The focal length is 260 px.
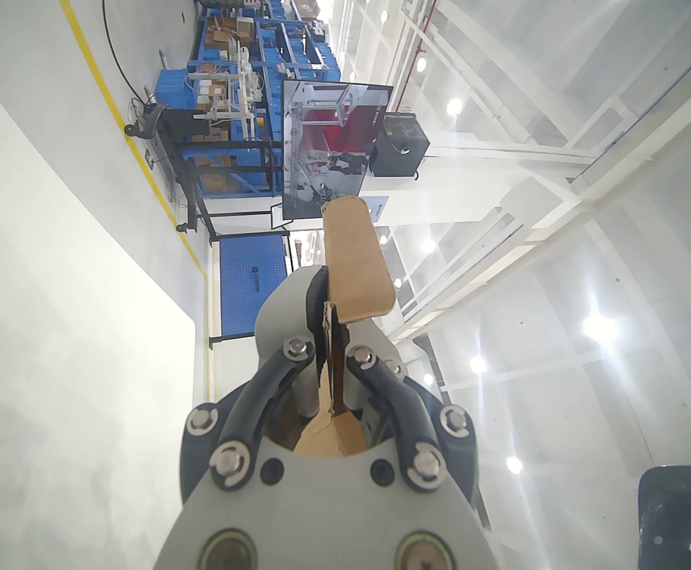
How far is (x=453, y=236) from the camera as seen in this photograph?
501.5 centimetres

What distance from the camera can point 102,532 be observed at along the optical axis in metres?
0.286

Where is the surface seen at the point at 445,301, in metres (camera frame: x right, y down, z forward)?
(2.246, 0.227, 5.024)

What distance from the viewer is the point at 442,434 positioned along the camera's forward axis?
0.220ft

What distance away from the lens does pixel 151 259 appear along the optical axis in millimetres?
1825

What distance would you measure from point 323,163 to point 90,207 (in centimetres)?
179.5

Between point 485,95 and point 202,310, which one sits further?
point 485,95

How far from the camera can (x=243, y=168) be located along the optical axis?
2387 mm

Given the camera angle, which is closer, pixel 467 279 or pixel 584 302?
pixel 584 302

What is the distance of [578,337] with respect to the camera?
10.995 feet

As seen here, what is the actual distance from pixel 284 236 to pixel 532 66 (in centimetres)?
421.0

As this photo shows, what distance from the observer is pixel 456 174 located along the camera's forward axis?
3.325 m

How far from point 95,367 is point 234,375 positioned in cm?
297.9

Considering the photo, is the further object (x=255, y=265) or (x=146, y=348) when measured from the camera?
(x=255, y=265)

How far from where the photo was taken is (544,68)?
3138mm

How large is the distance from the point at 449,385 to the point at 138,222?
18.615 ft

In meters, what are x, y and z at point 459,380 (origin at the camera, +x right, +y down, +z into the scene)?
(2.571, 1.806, 5.055)
